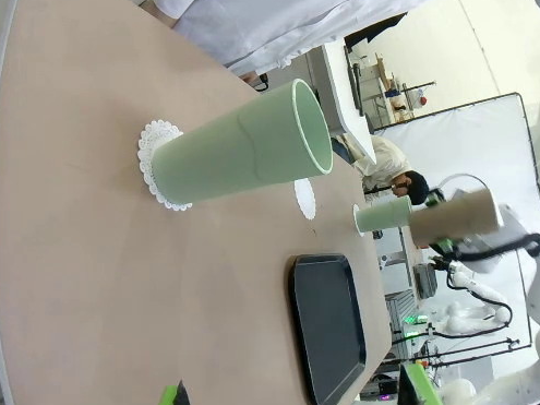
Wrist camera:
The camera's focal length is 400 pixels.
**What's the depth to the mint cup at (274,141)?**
306 mm

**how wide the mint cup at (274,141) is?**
70 mm

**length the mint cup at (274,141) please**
172 mm

